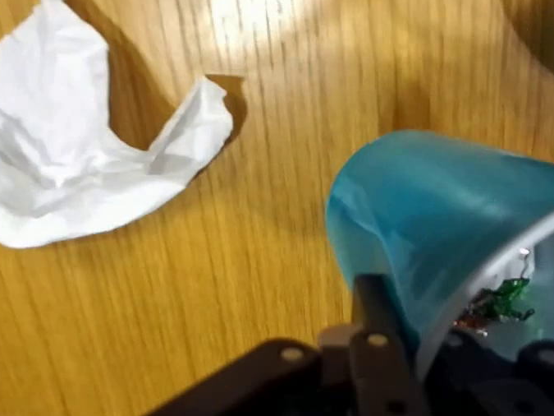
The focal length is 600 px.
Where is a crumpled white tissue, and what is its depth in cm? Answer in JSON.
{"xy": [51, 149], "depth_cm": 33.9}
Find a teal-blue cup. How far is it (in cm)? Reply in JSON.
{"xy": [444, 199], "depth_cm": 14.8}
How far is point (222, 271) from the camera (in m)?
0.386
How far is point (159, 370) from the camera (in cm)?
43.2
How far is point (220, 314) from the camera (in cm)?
40.1
